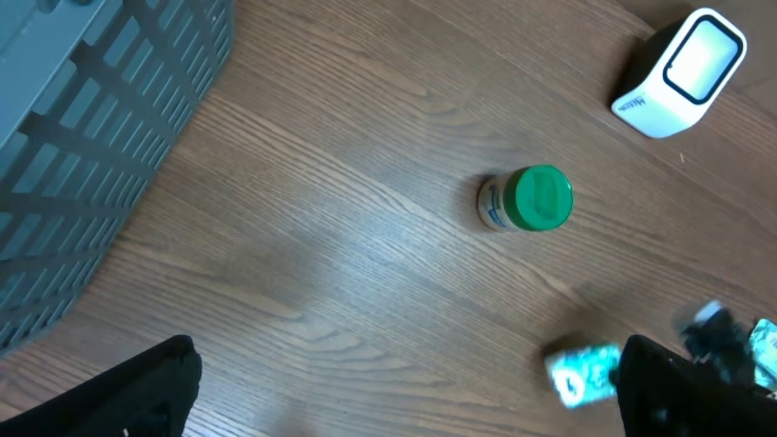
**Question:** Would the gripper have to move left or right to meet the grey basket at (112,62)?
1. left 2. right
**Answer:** 1

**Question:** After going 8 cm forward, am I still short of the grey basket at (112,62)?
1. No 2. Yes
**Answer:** 2

